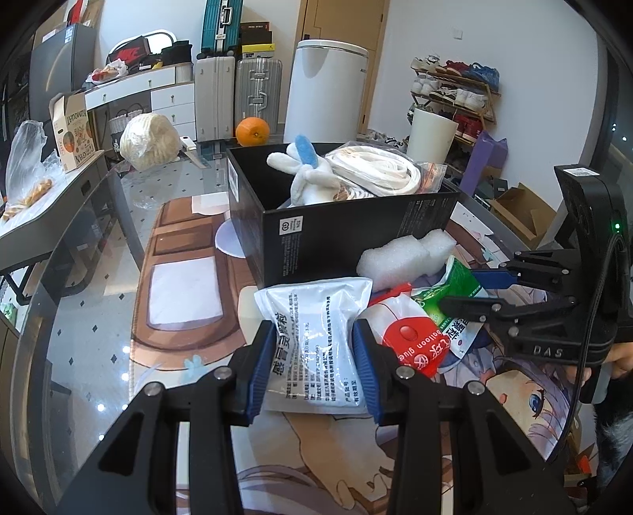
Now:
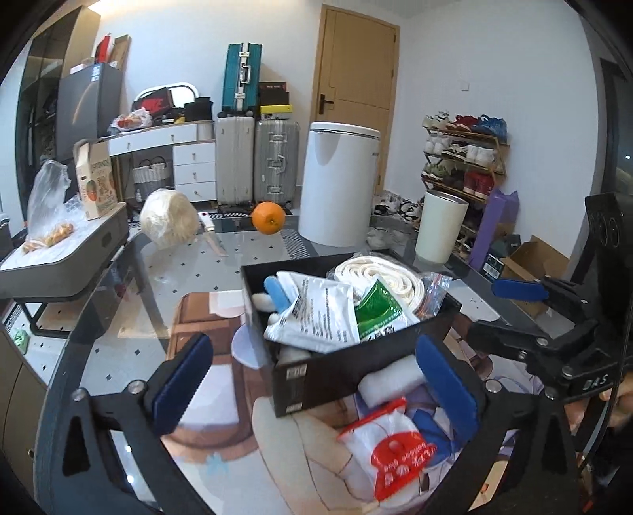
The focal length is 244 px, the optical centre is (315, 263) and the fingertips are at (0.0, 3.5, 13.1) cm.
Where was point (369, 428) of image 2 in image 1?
[375, 310]
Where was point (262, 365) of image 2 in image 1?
[249, 253]
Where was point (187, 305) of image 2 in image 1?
[168, 210]
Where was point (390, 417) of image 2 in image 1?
[397, 300]
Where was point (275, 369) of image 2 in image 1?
[268, 213]
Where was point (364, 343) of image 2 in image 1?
[365, 200]
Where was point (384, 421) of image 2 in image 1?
[391, 303]
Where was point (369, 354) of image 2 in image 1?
[368, 224]
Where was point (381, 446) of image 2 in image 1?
[391, 331]
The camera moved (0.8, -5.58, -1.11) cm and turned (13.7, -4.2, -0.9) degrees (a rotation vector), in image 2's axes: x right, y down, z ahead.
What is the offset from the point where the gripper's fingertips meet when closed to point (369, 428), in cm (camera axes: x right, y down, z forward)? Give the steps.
In image 1: (375, 310)
Lens distortion: too large to triangulate
Estimated depth ≈ 14.2 cm
Right of the camera ≈ 3.9 cm
Down from the camera ≈ 11.8 cm
Offset = (right, down, depth) - fingertips = (3.9, 11.8, 14.2) - (0.0, 3.5, 13.1) = (3.9, 8.3, 1.1) cm
Between the fingers? no
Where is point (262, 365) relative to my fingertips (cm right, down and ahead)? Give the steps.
In image 1: (249, 253)
Lens distortion: too large to triangulate
Estimated depth ≈ 17.5 cm
Right of the camera ≈ -4.2 cm
Down from the camera ≈ 7.9 cm
Offset = (right, down, depth) - fingertips = (-4.2, 7.9, 17.5) - (0.0, 3.5, 13.1) = (-4.2, 4.4, 4.4) cm
Between the fingers? no
